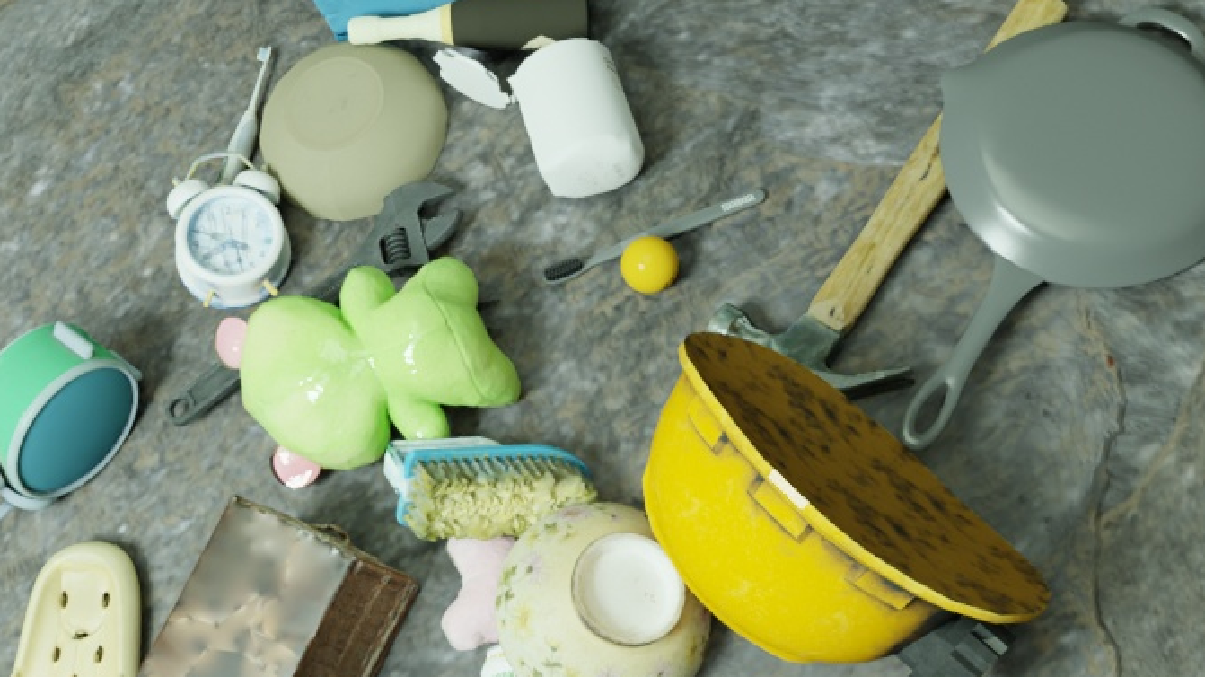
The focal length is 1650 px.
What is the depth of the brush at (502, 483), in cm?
110.7
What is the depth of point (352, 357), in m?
1.100
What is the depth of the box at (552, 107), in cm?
121.0
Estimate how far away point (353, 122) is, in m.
1.252
